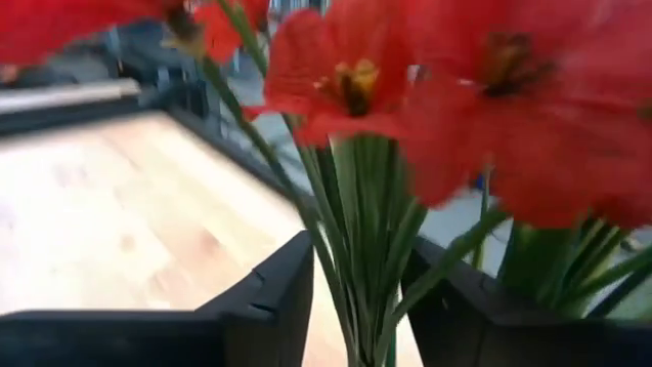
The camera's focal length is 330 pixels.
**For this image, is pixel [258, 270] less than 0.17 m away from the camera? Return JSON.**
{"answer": true}

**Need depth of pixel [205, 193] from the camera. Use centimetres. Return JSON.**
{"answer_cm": 44.2}

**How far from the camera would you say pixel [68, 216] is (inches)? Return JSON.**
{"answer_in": 14.7}

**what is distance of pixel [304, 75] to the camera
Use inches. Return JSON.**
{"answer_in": 2.9}

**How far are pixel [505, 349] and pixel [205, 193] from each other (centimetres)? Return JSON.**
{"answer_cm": 43.4}

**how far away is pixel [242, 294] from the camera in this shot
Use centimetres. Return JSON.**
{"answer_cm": 6.3}

